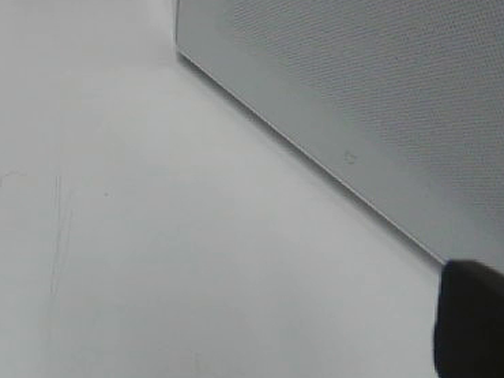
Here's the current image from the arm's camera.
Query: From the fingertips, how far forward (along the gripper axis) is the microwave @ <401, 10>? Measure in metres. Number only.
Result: 0.259
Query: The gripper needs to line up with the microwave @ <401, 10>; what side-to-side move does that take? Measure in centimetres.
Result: right: 12.8
